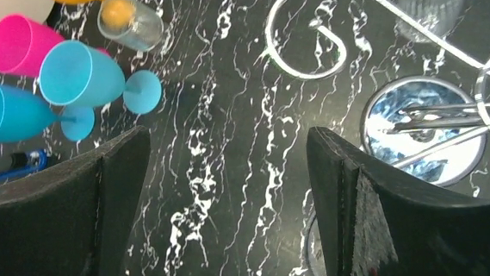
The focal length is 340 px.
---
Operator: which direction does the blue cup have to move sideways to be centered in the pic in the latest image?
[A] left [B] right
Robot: B
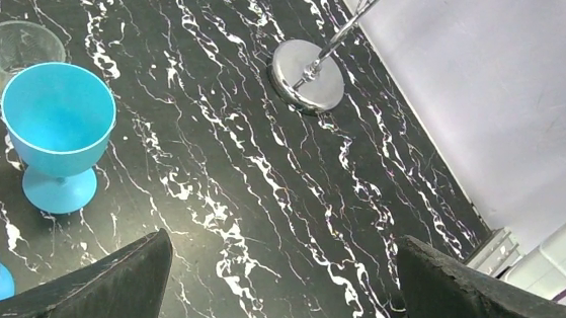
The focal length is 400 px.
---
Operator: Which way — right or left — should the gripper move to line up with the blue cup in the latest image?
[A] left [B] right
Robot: A
